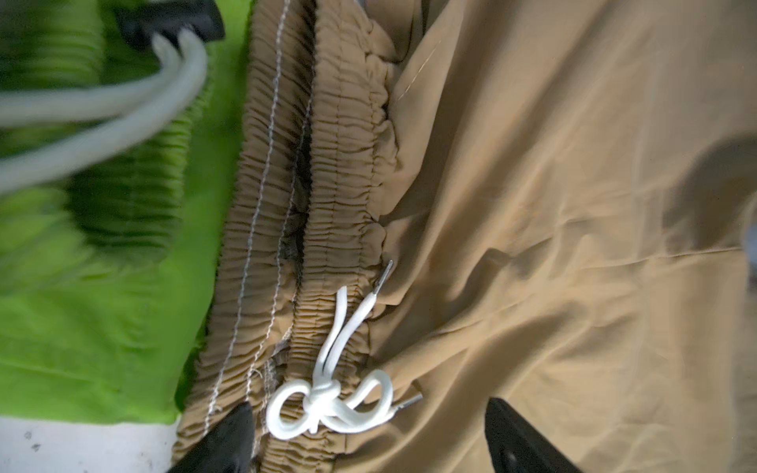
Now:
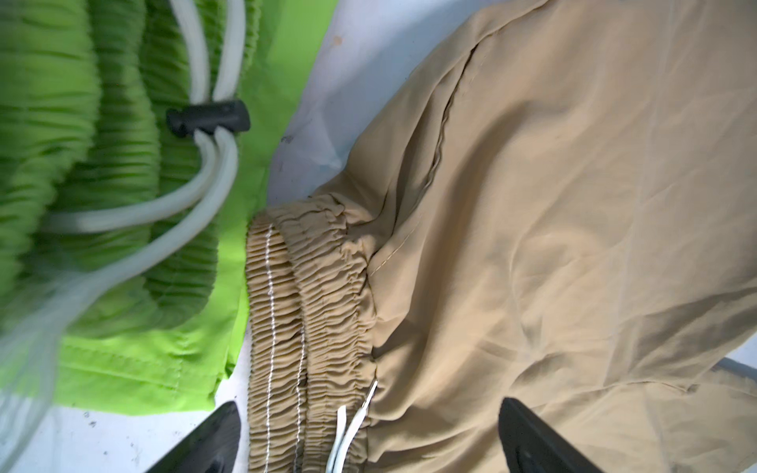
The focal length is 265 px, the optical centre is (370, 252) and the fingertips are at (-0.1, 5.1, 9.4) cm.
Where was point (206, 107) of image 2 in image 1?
[168, 4]
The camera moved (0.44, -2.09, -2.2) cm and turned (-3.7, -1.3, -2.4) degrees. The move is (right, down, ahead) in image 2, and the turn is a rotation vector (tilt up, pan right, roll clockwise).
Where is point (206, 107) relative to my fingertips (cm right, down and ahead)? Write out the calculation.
In image 1: (168, 4)
Lens distortion: small
Without the rotation = (168, 4) rotated by (3.7, 1.3, 2.4) degrees = (176, -34)
Disparity in y = -34 - 107 = -141 px
Pixels from centre = -34 - 252 = -286 px
Depth = (focal length · move down - pixels from centre · move ahead) / disparity = (265 · (-2.09) - (-286) · (-2.2)) / (-141) = (-553.85 - 629.2) / (-141) = -1183.05 / (-141) = 8.4 cm
Right of the camera ≈ -5.2 cm
Down from the camera ≈ -4.3 cm
Offset = (right, down, depth) - fingertips = (-5.2, -4.3, 8.4) - (-0.1, 5.1, 9.4) = (-5.1, -9.4, -1.0) cm
Would closing now pinch that exact spot? no
